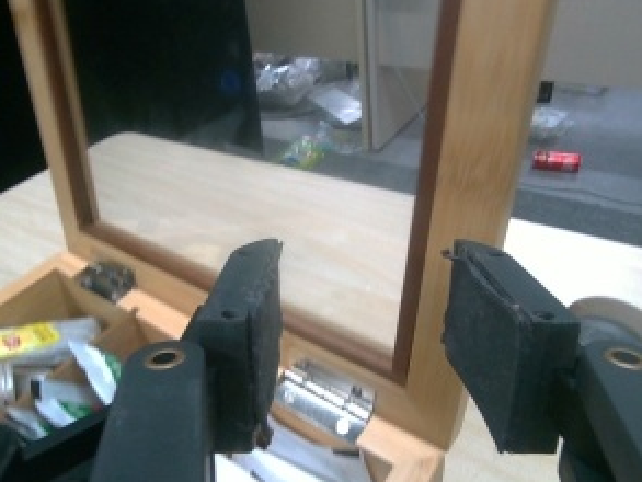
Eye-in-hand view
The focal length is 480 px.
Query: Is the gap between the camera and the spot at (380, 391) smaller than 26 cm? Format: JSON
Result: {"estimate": true}
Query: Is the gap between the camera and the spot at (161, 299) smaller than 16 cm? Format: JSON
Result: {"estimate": false}
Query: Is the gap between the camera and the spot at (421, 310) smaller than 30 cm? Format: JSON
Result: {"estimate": true}
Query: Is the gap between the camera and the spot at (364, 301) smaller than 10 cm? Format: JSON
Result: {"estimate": false}
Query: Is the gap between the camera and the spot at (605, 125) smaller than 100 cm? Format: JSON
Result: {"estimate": false}
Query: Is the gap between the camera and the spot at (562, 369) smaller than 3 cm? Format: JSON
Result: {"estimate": false}
